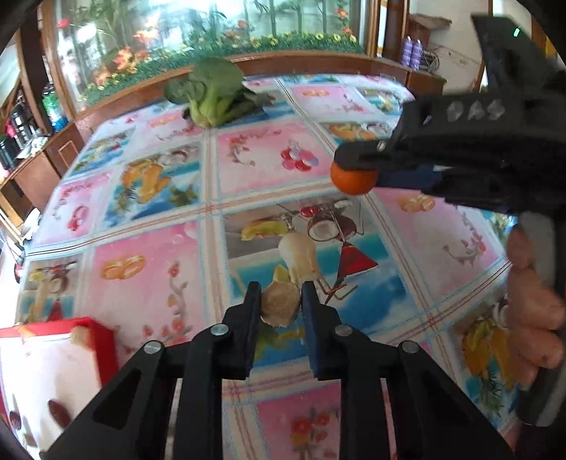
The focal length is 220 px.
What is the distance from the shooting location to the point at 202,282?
0.493 ft

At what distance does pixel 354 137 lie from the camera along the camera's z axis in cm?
26.7

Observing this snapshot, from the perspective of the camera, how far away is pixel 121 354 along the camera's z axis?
0.11 meters

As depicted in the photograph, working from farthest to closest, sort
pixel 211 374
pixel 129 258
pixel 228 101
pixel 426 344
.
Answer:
1. pixel 228 101
2. pixel 129 258
3. pixel 426 344
4. pixel 211 374

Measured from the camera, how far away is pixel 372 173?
130 mm

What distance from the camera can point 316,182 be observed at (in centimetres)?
21.0

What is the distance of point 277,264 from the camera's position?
0.16 meters

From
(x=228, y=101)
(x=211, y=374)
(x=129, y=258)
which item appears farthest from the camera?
(x=228, y=101)

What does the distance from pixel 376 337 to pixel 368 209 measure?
0.11 m

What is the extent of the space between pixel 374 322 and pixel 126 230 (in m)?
0.23

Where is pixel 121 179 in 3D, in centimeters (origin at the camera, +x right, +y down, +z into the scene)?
(-21.4, -6.8, 23.1)

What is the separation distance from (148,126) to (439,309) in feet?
1.59

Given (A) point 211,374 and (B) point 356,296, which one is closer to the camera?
(A) point 211,374

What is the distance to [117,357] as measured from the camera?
4.31 inches

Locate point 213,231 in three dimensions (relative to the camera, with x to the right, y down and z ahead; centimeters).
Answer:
(-5.8, 0.1, 17.7)

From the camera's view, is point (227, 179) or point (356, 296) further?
point (227, 179)

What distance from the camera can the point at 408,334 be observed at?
123 mm

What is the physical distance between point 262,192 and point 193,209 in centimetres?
6.6

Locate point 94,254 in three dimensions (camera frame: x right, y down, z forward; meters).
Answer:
(-0.191, 0.024, 0.163)

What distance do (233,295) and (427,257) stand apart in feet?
0.52

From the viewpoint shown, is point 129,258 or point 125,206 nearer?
point 129,258

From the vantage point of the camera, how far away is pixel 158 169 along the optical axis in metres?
0.24

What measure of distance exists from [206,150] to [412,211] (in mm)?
245
